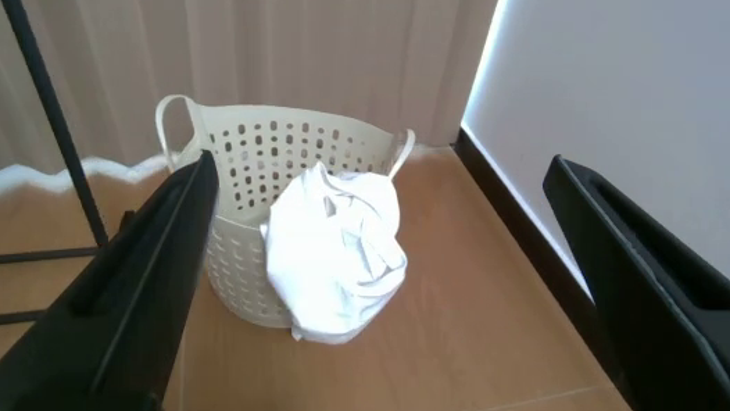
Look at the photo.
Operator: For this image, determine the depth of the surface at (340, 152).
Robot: 98 centimetres
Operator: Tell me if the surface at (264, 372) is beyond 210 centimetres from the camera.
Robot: no
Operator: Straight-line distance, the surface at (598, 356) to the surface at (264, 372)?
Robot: 66 centimetres
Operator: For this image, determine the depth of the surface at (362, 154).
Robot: 94 centimetres
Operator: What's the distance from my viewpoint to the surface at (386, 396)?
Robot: 82 centimetres
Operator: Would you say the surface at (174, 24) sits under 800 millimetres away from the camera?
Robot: no
